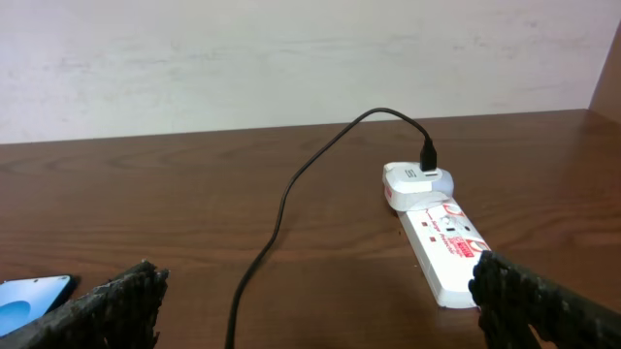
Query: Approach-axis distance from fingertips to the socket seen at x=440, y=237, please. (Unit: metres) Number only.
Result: 0.181
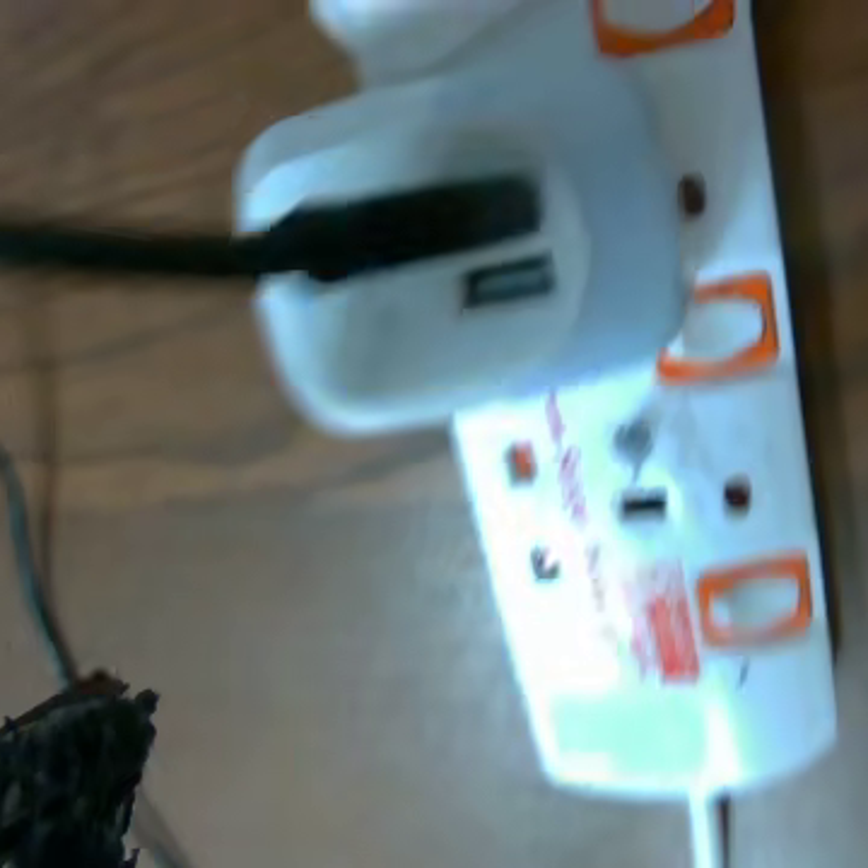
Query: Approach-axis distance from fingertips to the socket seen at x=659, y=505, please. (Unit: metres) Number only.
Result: 0.057
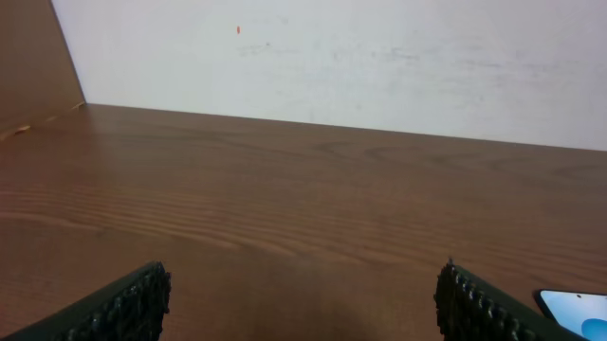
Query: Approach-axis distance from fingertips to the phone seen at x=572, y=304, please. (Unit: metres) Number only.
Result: 0.123
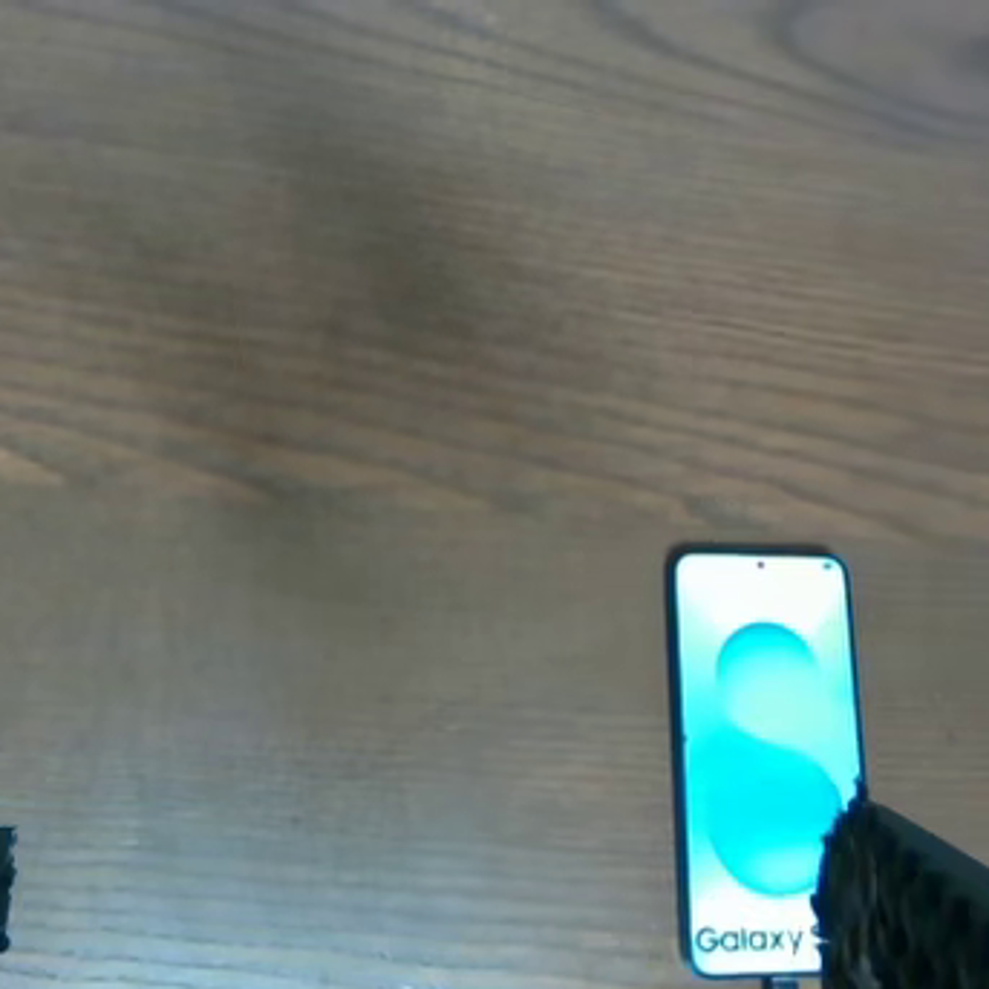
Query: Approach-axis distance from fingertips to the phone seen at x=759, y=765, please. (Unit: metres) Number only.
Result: 0.207
